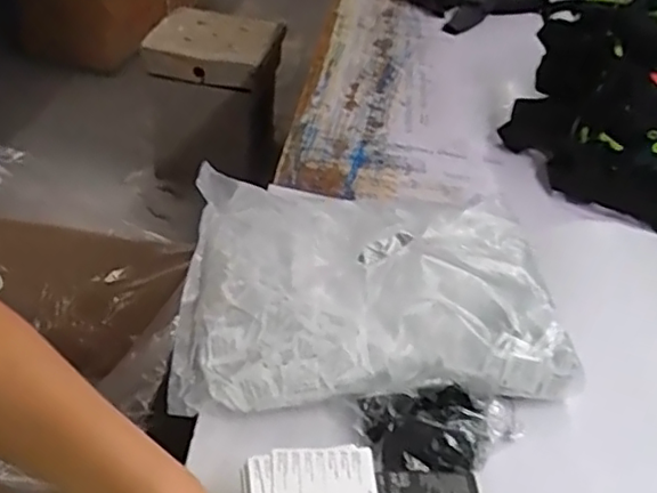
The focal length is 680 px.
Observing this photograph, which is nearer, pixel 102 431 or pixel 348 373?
pixel 102 431

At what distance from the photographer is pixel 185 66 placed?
229.4 cm

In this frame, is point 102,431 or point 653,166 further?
point 653,166

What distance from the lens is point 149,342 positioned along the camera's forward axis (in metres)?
1.048

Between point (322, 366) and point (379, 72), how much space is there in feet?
3.140

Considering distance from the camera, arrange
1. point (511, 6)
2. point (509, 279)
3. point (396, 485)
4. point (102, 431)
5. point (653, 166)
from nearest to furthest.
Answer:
point (102, 431)
point (396, 485)
point (509, 279)
point (653, 166)
point (511, 6)

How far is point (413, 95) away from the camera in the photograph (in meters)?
1.434

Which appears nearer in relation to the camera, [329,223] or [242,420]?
[242,420]

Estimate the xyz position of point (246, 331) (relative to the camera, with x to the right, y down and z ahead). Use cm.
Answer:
(-8.9, 9.3, 74.5)

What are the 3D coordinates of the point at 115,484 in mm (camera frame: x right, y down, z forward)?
(-104, 117, 334)

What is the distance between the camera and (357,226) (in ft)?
2.981

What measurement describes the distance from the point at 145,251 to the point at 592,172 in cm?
77.9

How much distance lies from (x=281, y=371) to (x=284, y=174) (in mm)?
473

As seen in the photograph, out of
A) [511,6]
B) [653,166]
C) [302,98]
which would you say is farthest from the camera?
[511,6]

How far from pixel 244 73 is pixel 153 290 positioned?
1180 millimetres

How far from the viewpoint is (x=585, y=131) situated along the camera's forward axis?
4.158 feet

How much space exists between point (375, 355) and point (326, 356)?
0.054m

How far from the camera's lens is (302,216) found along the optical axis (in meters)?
0.915

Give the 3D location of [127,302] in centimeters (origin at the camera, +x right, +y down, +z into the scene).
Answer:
(-33.6, 9.4, 113.7)

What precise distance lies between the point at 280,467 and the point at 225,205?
0.439 meters

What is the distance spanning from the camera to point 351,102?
1.380 metres

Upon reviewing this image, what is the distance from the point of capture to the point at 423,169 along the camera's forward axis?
120.3 cm

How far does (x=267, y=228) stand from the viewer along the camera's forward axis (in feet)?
2.791
